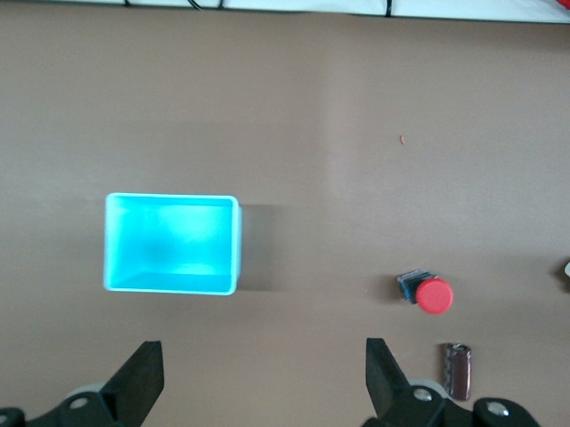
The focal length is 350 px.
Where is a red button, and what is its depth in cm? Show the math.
Location: (434, 294)
Endpoints: (421, 283), (447, 308)
Size in pixels = √((447 − 421)² + (308 − 283)²) = 36 px
Physical size ≈ 3.8 cm
Depth = focal length × physical size / size in pixels = 350 × 3.8 / 36 = 36.9 cm
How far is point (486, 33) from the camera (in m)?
0.432
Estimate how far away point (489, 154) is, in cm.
43.3
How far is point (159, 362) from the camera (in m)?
0.149
